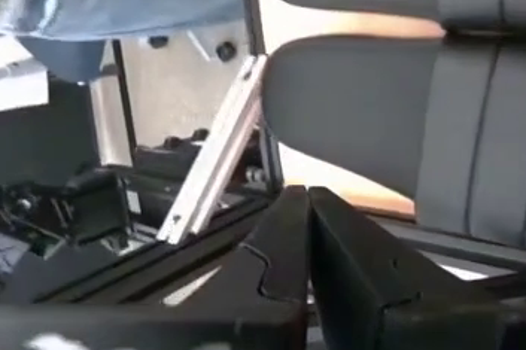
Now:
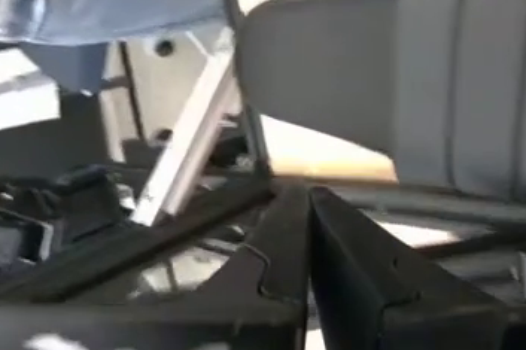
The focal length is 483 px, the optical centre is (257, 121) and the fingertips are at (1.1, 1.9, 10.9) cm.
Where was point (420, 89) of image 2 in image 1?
[448, 148]
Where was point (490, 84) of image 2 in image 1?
[511, 149]
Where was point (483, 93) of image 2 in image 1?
[504, 156]
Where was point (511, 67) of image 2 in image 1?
out of view
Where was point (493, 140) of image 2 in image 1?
[510, 197]
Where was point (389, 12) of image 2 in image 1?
[418, 67]
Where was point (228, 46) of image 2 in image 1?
[252, 73]
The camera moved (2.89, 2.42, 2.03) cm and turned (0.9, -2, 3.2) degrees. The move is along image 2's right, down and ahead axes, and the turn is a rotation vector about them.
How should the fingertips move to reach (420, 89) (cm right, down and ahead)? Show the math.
Match in image 1: (448, 148)
Lens distortion: small
Corrected for the turn = (448, 148) rotated by (-0.9, 2, -3.2) degrees = (469, 145)
Parallax in y = 145 - 89 = 56 px
Pixels from centre = 145 - 121 = 24 px
Depth = (focal length * move down - pixels from centre * move ahead) / parallax = (483 * 2.42 - 24 * 2.03) / 56 = (1168.86 - 48.72) / 56 = 1120.14 / 56 = 20.0 cm
Right of the camera = (x - centre x) * depth / focal length = (420 - 257) * 20.0 / 483 = 6.7 cm
Down from the camera = (y - centre y) * depth / focal length = (89 - 121) * 20.0 / 483 = -1.3 cm
From the fingertips = (right, down, depth) - fingertips = (6.7, -1.3, 20.0) - (1.1, 1.9, 10.9) = (5.6, -3.2, 9.1) cm
Would closing now pinch that exact spot? no
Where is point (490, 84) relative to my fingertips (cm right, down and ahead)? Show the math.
Match in image 1: (511, 149)
Lens distortion: small
Corrected for the turn = (511, 149) rotated by (-0.9, 2, -3.2) degrees = (535, 142)
Parallax in y = 142 - 84 = 58 px
Pixels from centre = 142 - 121 = 21 px
Depth = (focal length * move down - pixels from centre * move ahead) / parallax = (483 * 2.42 - 21 * 2.03) / 58 = (1168.86 - 42.63) / 58 = 1126.23 / 58 = 19.4 cm
Right of the camera = (x - centre x) * depth / focal length = (490 - 257) * 19.4 / 483 = 9.4 cm
Down from the camera = (y - centre y) * depth / focal length = (84 - 121) * 19.4 / 483 = -1.5 cm
From the fingertips = (right, down, depth) - fingertips = (9.4, -1.5, 19.4) - (1.1, 1.9, 10.9) = (8.3, -3.4, 8.5) cm
Would closing now pinch that exact spot? no
